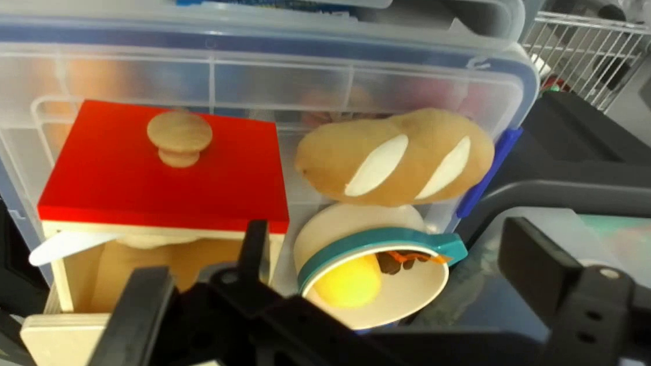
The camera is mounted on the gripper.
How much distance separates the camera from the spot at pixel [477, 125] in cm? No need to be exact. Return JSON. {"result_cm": 29}
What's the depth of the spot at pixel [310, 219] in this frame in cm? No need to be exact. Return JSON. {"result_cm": 36}
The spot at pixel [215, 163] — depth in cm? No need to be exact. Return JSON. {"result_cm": 23}
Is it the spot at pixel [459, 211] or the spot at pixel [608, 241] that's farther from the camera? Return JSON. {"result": "spot at pixel [608, 241]"}
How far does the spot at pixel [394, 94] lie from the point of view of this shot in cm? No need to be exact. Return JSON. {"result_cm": 29}
